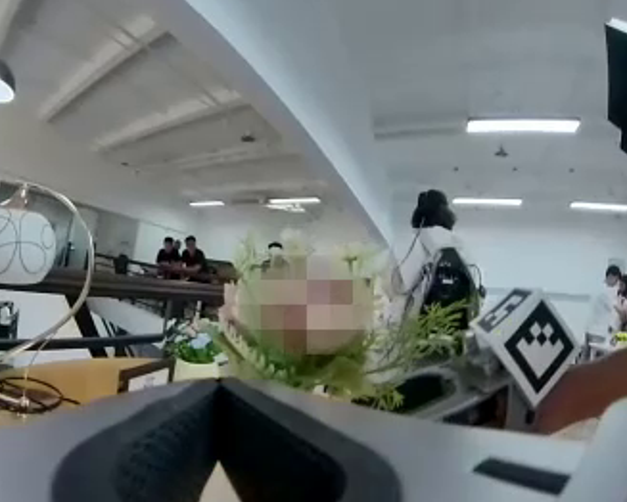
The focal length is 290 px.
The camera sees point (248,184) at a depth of 600 cm.
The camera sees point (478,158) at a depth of 446 cm.
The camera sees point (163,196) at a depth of 610 cm.
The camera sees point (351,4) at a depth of 225 cm.
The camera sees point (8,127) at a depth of 285 cm.
